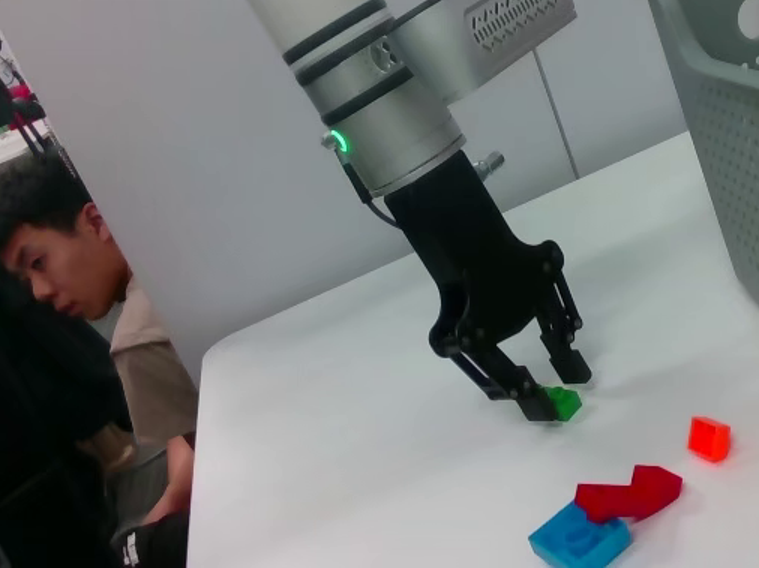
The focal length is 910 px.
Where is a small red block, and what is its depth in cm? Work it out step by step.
Position in the image: (710, 436)
Edge pixels: (690, 433), (729, 446)
Span in pixels = sqrt((729 - 690)**2 + (446 - 433)**2) = 41 px
Physical span ~ 1.9 cm
Distance from the camera = focal length * physical span / span in pixels = 910 * 1.9 / 41 = 42.2 cm
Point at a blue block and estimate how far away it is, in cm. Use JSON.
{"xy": [570, 541], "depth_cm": 39.5}
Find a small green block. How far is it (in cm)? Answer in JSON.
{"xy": [566, 402], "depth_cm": 49.9}
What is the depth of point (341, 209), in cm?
81.2
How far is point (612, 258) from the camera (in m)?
0.658
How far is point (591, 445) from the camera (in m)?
0.470
